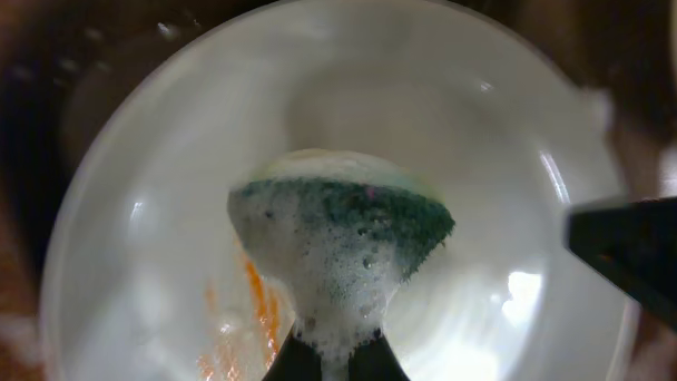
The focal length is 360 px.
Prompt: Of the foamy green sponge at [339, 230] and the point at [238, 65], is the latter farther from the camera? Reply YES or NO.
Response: YES

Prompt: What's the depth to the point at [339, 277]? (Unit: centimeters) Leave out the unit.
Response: 7.4

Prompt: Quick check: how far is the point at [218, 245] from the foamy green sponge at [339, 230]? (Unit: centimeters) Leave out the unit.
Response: 6.4

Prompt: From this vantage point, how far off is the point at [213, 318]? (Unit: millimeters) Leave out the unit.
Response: 124

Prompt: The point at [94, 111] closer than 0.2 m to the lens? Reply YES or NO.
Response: YES

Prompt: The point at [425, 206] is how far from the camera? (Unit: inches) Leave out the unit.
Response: 3.2

